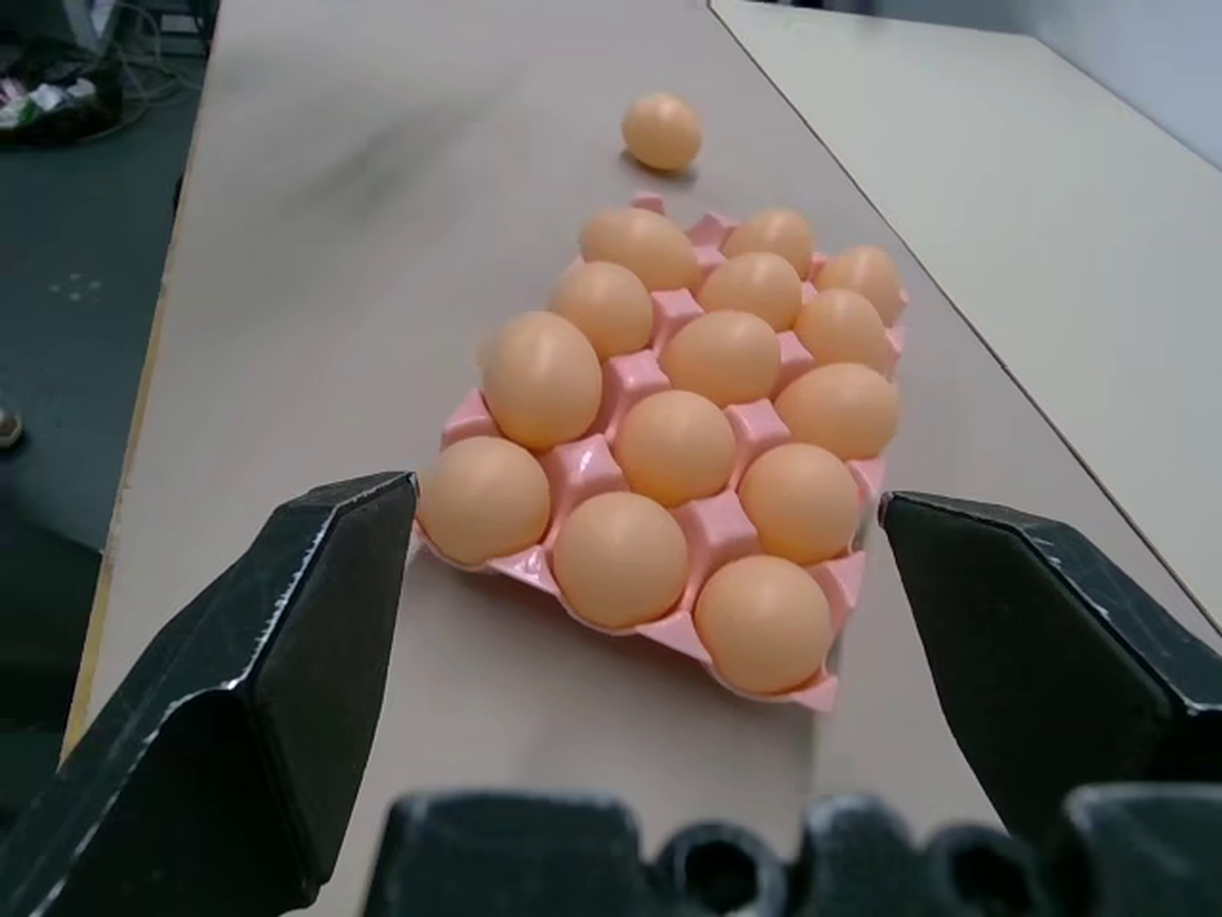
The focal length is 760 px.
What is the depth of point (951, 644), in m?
0.09
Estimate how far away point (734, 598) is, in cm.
20.9
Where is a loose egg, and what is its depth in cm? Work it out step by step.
Position in the image: (663, 130)
Edge pixels: (625, 117), (700, 147)
Apparent span = √((700 − 625)² + (147 − 117)²) = 81 px
Actual span ≈ 4.8 cm
Depth = focal length × actual span ÷ apparent span = 760 × 4.8 ÷ 81 = 45.0 cm
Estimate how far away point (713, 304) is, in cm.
30.4
